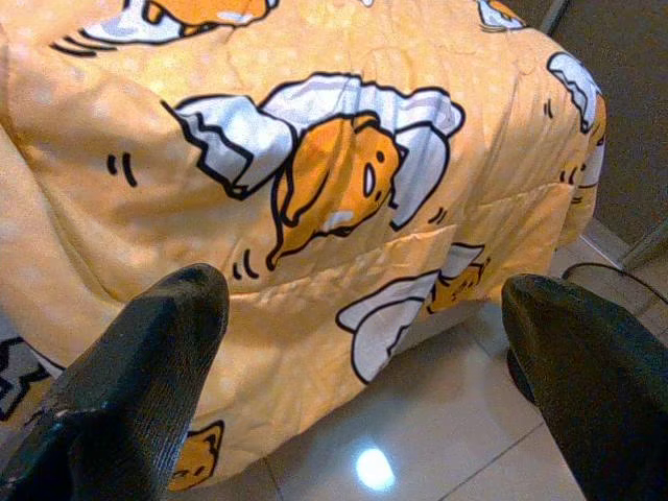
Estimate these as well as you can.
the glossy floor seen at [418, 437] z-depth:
33 in
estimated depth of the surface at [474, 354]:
38 in
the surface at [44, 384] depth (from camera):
13 in
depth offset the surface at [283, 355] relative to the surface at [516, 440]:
-16 in
